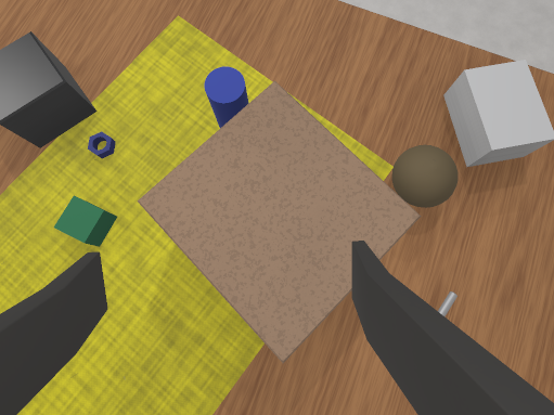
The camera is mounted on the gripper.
Input: vertical offset of the block @ (33,91) from the tool axis in the tool frame, in millimetres?
Output: Up by 53 millimeters
Input: vertical offset of the block @ (498,113) from the tool axis in the tool frame, in millimetres?
Output: Up by 38 millimeters
Input: vertical offset of the cylinder @ (226,93) from the tool axis in the tool frame, in millimetres?
Output: Up by 53 millimeters
Input: vertical offset of the spot at (480,133) from the tool axis in the tool frame, in millimetres?
Output: Up by 24 millimeters
Input: vertical offset of the nut @ (98,140) from the tool axis in the tool frame, in millimetres?
Output: Up by 16 millimeters
